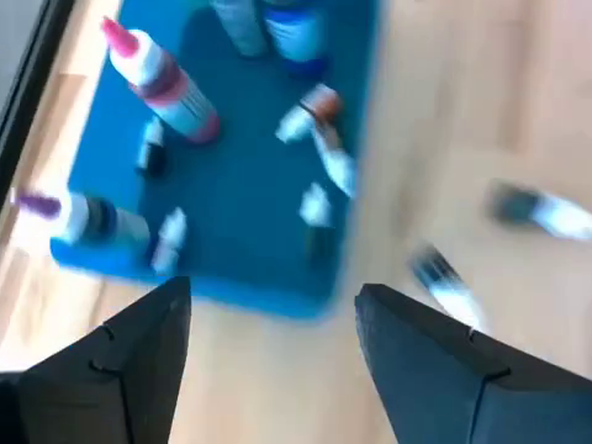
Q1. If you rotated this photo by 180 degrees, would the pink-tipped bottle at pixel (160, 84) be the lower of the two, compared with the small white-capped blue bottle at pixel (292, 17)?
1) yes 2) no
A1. 2

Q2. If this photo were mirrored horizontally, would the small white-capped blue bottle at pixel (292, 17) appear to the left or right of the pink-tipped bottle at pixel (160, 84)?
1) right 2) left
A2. 2

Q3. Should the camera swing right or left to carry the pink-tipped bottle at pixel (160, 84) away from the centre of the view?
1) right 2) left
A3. 1

